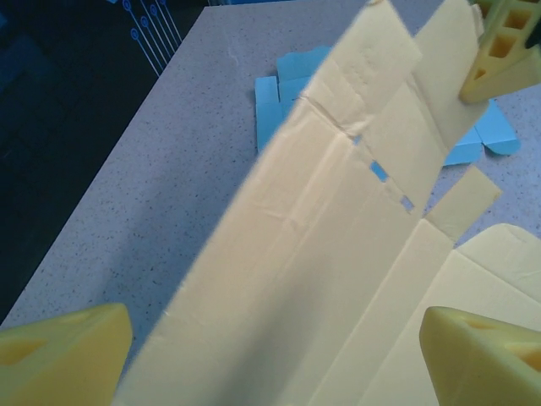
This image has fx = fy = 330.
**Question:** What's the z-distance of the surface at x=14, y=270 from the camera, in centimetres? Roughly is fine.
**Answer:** 41 cm

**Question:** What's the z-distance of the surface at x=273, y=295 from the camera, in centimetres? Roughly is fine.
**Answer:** 14 cm

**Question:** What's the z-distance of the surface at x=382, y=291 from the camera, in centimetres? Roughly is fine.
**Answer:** 21 cm

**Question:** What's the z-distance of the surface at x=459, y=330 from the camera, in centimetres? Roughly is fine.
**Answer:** 8 cm

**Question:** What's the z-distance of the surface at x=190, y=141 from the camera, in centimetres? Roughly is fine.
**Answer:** 50 cm

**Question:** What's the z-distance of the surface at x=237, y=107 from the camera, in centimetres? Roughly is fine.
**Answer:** 53 cm

